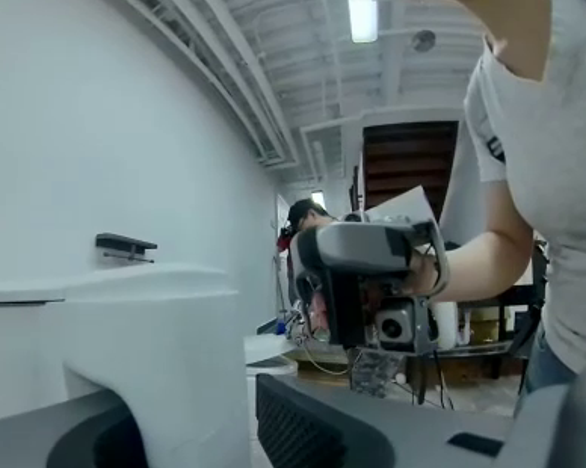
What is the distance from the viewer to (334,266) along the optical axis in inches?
5.48

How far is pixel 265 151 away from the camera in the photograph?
268.5 cm

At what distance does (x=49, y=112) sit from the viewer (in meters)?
0.499

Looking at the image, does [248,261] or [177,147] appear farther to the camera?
[248,261]

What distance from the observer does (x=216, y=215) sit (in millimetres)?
1679

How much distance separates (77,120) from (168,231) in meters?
0.704

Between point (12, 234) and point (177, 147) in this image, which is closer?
point (12, 234)

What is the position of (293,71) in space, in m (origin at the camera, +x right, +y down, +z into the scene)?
(0.082, -1.506, 2.002)

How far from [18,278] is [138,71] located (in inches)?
48.13

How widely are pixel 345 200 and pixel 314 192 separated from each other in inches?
29.56

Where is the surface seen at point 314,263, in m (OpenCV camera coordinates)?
(0.014, 0.018, 0.141)

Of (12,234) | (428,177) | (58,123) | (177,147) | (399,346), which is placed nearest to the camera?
(399,346)

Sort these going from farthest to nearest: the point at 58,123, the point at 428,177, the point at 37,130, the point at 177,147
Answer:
the point at 428,177 > the point at 177,147 > the point at 58,123 > the point at 37,130

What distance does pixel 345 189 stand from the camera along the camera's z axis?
412.0cm

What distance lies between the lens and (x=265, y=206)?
9.538 ft

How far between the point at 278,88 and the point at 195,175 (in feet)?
4.566

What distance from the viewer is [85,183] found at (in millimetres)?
650

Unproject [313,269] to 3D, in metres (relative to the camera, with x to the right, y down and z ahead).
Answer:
(0.013, 0.022, 0.146)

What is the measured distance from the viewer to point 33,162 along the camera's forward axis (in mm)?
447

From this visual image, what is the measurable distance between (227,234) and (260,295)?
0.980 meters

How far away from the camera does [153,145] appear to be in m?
1.065

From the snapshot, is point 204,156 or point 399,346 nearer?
point 399,346

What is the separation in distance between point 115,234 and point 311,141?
2475mm
